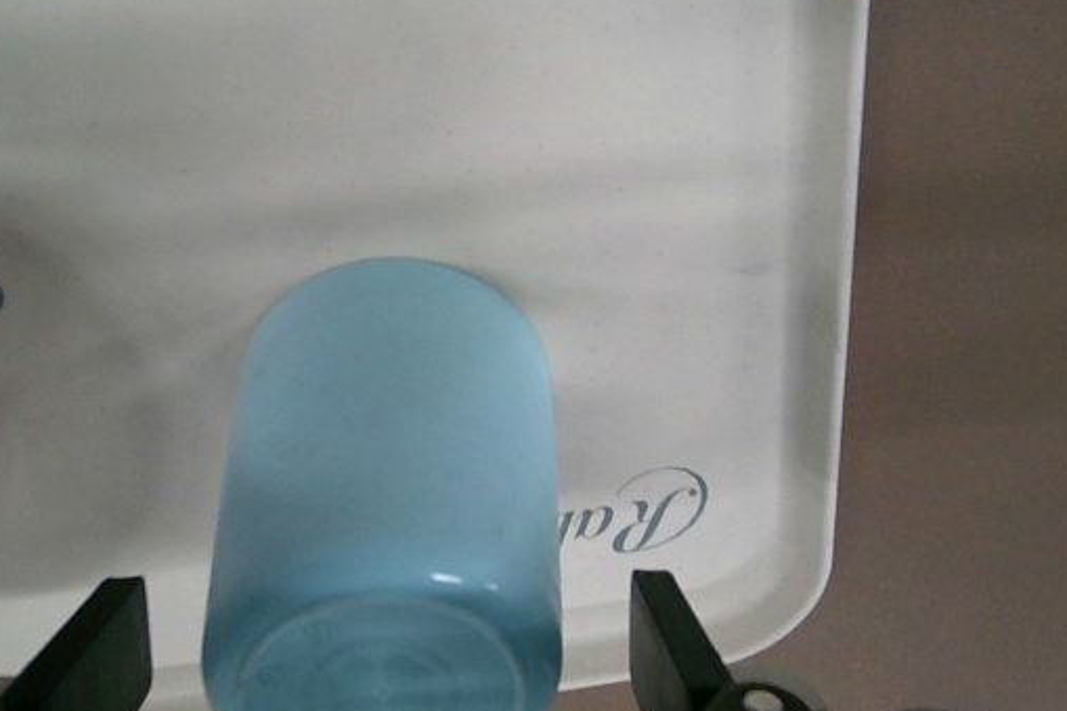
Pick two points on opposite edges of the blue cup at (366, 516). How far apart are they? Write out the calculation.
Actual size ~ 5.7 cm
Edge pixels: (219, 516), (556, 516)
Size in the image = 556 - 219 = 337 px
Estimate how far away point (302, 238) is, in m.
0.178
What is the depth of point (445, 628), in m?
0.116
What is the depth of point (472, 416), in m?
0.142
